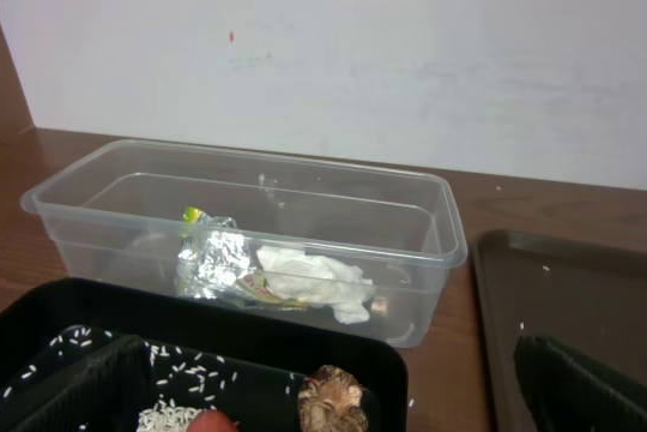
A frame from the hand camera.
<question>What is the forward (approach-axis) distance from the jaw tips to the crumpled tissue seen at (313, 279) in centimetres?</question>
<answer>16.4 centimetres</answer>
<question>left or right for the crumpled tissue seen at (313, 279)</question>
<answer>left</answer>
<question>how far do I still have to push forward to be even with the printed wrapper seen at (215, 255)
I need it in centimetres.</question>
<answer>17.0 centimetres</answer>
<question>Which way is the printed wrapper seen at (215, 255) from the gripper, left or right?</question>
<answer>left</answer>
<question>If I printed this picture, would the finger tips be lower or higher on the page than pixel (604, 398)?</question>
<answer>higher</answer>
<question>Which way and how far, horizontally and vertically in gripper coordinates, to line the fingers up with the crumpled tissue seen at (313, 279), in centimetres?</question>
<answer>1.5 centimetres to the left and 9.3 centimetres down</answer>
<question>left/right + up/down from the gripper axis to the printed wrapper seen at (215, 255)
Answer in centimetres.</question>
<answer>8.6 centimetres to the left and 7.7 centimetres down</answer>
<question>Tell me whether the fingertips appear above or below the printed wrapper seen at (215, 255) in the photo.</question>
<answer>below</answer>
